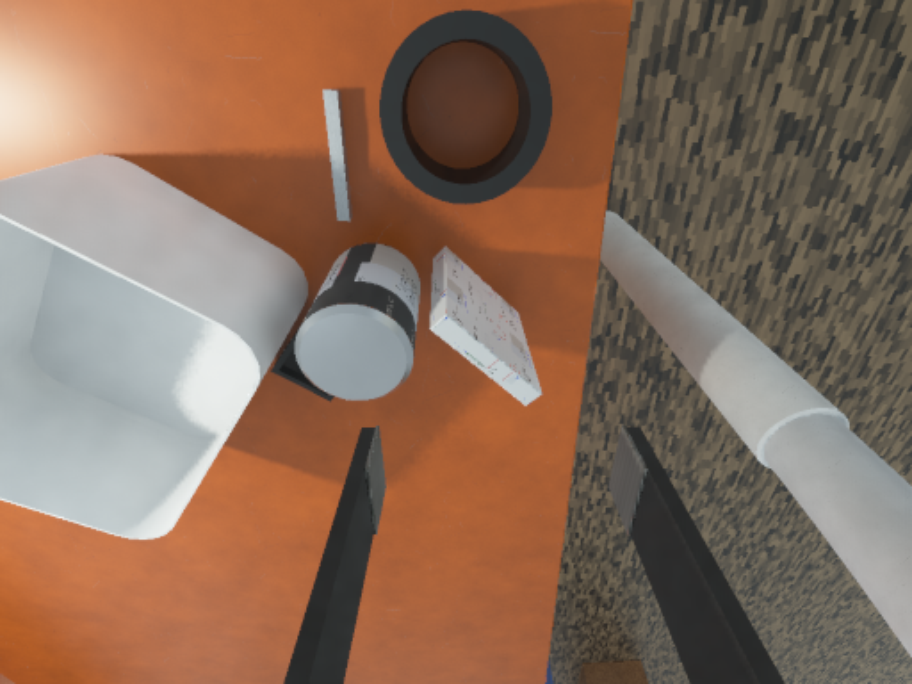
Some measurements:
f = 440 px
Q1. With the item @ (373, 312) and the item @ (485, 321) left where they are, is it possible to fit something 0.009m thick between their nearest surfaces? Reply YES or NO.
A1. YES

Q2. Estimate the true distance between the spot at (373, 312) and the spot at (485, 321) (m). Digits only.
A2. 0.080

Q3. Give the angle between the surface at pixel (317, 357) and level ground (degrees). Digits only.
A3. 0

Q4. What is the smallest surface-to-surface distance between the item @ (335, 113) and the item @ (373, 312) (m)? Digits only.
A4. 0.021

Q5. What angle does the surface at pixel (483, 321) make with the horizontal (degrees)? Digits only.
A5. 90

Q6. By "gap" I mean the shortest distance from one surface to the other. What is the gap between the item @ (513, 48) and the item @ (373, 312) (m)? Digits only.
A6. 0.060

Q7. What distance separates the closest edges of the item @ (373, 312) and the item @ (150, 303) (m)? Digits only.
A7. 0.019

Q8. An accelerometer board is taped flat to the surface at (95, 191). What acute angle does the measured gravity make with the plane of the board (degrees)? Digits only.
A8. 0

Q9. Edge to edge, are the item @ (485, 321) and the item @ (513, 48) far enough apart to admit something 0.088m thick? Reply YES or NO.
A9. NO

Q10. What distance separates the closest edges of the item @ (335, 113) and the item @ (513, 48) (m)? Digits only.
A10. 0.031

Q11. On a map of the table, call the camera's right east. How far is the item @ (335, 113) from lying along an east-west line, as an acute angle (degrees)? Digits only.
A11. 88

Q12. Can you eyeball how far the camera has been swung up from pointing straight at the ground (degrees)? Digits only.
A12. 33

